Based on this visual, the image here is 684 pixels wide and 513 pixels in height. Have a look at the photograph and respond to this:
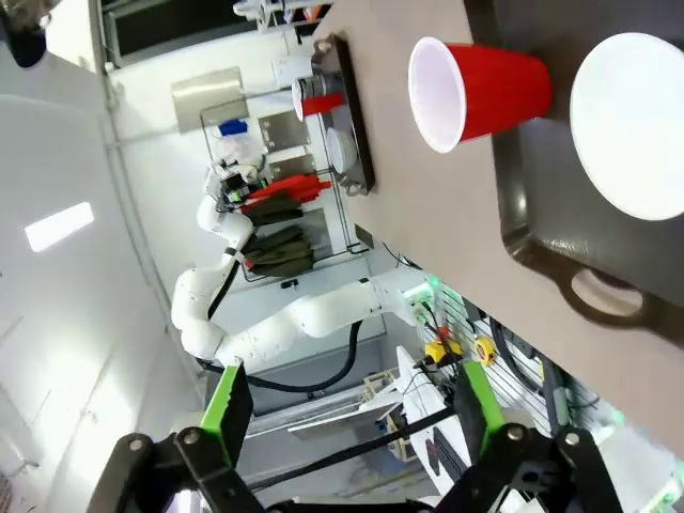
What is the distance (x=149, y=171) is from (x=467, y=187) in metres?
3.68

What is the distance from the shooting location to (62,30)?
2240 millimetres

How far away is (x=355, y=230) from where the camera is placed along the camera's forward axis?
14.325 feet

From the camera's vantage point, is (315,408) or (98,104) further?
(315,408)

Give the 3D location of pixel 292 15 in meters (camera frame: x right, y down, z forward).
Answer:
(-0.426, -1.938, 2.566)

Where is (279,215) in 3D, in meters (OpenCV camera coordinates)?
(-0.693, -0.508, 3.914)

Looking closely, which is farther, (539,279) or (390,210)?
(390,210)

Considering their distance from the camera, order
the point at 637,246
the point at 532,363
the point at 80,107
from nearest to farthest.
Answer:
the point at 637,246
the point at 532,363
the point at 80,107

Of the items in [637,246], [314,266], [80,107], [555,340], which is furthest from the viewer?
[314,266]

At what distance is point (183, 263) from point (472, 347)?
3.63 meters

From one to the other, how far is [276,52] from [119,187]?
195.3cm

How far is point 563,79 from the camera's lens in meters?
0.27

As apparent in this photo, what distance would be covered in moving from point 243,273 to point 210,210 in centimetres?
324.1

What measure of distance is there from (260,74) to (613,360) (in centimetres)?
374.5

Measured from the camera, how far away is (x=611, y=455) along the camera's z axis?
15.87 inches

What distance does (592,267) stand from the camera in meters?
0.31

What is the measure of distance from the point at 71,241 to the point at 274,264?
2.18 meters

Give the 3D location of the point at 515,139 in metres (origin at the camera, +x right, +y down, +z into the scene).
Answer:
(0.173, -0.129, 0.360)

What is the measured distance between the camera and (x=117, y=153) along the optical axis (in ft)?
10.18

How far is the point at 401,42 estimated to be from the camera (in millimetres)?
528

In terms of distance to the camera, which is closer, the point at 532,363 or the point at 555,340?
the point at 555,340

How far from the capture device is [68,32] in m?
2.29

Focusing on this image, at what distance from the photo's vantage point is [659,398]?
0.25 m
